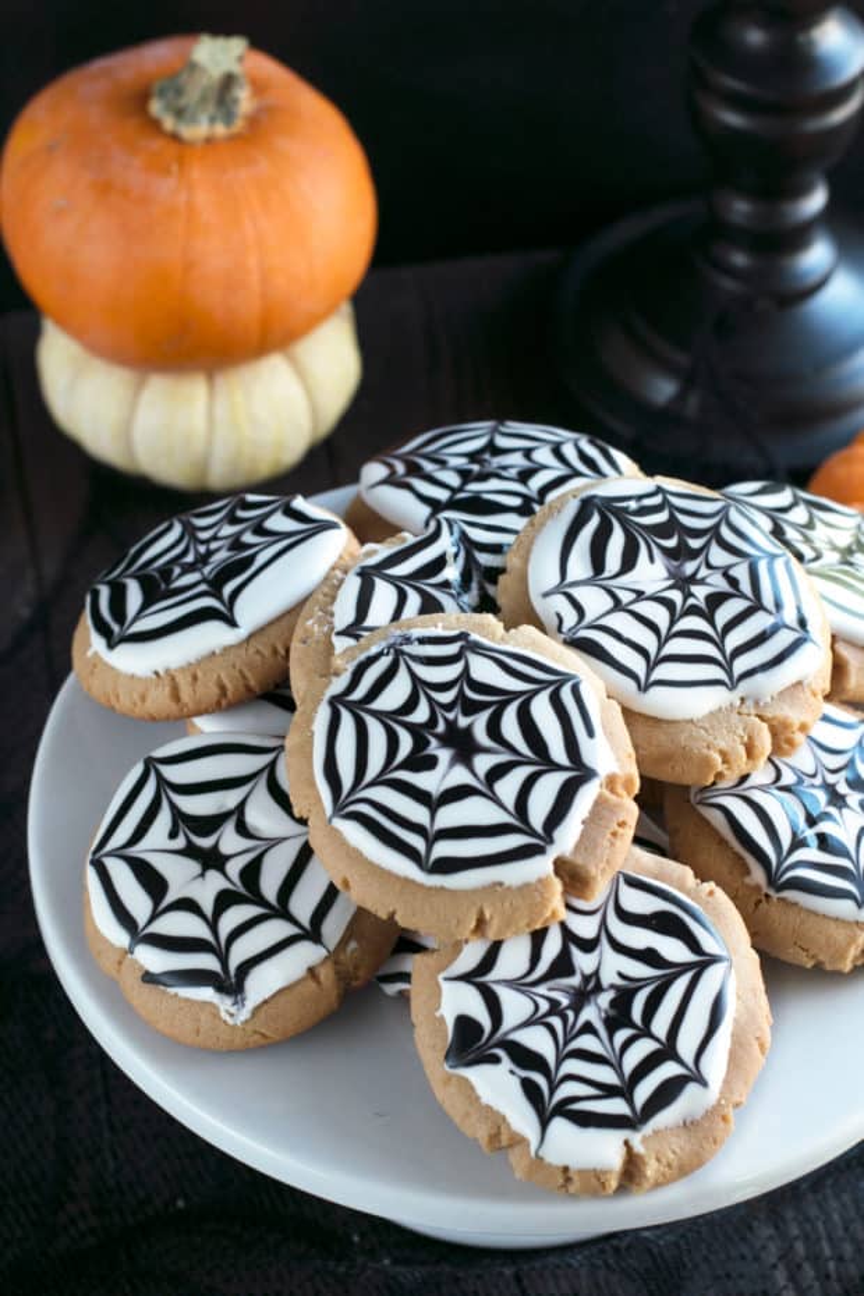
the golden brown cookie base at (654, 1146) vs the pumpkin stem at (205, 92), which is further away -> The pumpkin stem
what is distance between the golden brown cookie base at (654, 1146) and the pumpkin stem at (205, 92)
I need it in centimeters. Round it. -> Approximately 35 centimeters
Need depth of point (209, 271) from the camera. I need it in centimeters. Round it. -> Approximately 68 centimeters
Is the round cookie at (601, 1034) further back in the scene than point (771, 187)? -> No
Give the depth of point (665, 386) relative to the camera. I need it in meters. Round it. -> Approximately 0.74 meters
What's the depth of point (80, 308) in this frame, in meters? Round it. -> Approximately 0.69 meters
